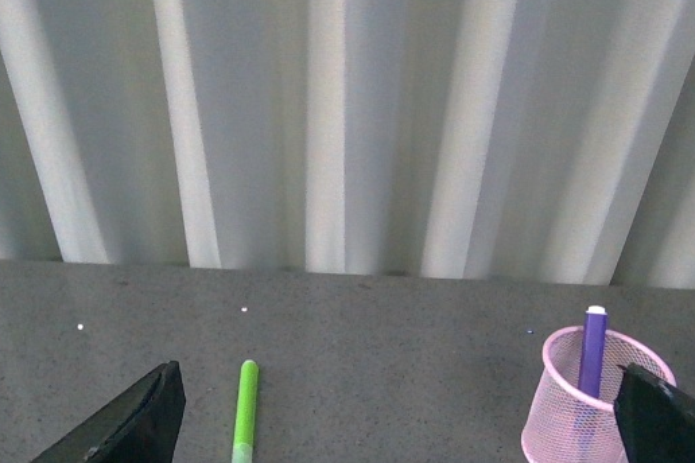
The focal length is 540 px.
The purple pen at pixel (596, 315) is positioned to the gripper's right.
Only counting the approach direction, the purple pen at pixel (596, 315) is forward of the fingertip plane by 26 cm.
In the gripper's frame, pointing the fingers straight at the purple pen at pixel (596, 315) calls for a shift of 18 cm right and 16 cm down.
